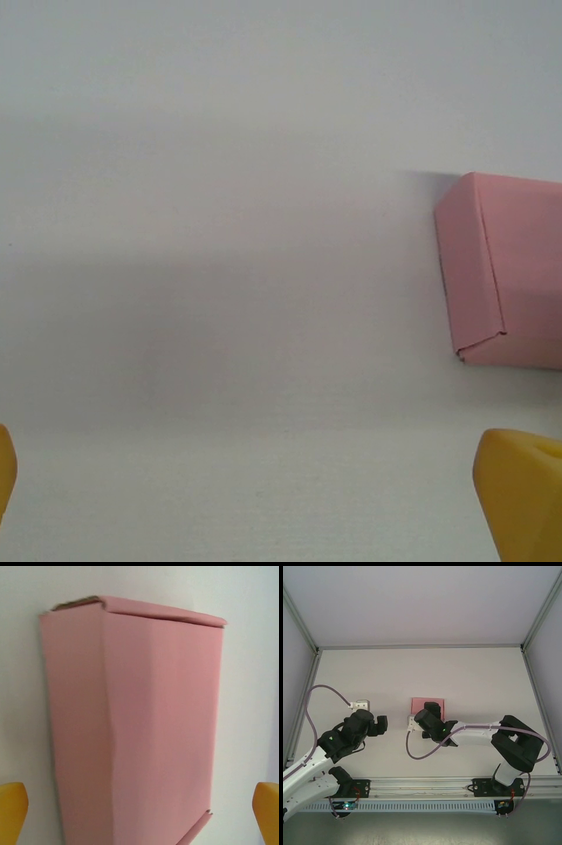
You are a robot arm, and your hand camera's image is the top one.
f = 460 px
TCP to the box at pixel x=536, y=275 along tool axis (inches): 6.1
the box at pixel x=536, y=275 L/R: right
